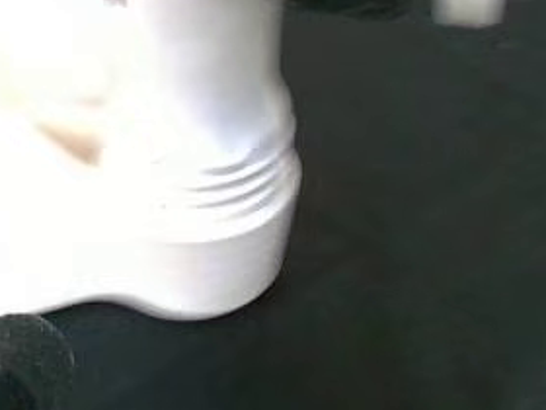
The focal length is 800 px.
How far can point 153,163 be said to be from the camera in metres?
0.222

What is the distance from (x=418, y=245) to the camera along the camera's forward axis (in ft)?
0.905

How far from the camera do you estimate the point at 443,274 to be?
269 millimetres

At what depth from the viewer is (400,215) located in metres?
0.284

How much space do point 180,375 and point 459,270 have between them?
0.340ft

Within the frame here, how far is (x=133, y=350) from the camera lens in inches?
9.19

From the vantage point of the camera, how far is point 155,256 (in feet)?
0.755

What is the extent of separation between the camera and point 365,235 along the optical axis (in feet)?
0.904

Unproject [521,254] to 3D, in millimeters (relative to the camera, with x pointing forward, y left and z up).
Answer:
(282, -88, -18)

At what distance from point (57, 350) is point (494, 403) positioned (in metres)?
0.178

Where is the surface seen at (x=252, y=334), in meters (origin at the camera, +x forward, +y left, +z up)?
(0.242, 0.006, -0.040)

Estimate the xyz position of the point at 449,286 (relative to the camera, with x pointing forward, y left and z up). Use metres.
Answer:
(0.266, -0.059, -0.027)

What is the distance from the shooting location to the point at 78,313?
241 mm

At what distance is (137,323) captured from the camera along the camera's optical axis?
241mm
